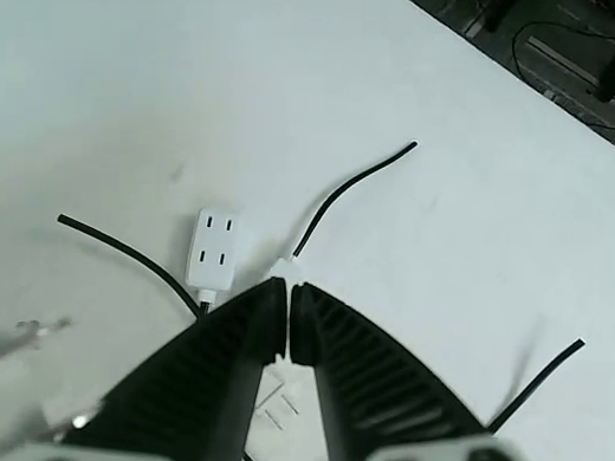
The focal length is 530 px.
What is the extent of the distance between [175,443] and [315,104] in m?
0.339

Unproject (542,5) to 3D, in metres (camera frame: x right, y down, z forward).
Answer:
(0.658, -0.632, 1.486)

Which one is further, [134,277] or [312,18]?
[312,18]

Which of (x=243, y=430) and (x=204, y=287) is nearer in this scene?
(x=243, y=430)

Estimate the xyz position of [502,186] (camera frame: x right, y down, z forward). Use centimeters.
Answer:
(14.1, -3.2, 38.5)

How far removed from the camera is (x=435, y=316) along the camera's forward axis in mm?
344

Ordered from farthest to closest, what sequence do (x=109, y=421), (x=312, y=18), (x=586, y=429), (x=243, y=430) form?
(x=312, y=18)
(x=586, y=429)
(x=243, y=430)
(x=109, y=421)

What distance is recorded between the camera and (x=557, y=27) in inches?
57.45

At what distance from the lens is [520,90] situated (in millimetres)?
417

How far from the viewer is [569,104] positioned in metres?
1.365

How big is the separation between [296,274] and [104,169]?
0.147 m

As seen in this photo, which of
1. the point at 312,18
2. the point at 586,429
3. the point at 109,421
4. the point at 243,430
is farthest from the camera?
the point at 312,18

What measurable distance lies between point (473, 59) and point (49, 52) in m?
0.322

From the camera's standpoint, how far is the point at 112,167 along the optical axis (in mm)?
363

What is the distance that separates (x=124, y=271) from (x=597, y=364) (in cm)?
30.7

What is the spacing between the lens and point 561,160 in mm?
396

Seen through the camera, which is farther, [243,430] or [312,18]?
[312,18]

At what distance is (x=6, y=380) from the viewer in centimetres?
30.9

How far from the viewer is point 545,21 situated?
1.463 meters

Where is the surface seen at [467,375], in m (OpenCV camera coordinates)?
(0.100, 0.091, 0.332)

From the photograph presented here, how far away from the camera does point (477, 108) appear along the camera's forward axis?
40.8 centimetres

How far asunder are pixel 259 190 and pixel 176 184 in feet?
0.182

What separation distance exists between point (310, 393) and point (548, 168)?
0.785ft
